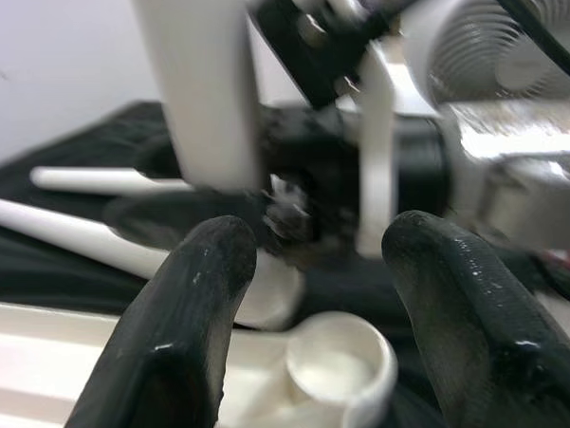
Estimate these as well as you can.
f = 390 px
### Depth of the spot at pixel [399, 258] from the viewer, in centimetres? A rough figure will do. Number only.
9

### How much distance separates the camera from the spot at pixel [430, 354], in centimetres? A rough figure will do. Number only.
7

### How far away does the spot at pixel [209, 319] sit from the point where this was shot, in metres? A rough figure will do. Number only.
0.06

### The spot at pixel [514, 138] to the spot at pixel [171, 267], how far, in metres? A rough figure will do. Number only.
0.12

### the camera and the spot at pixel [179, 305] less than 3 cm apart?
no

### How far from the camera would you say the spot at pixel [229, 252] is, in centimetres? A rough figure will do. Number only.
8

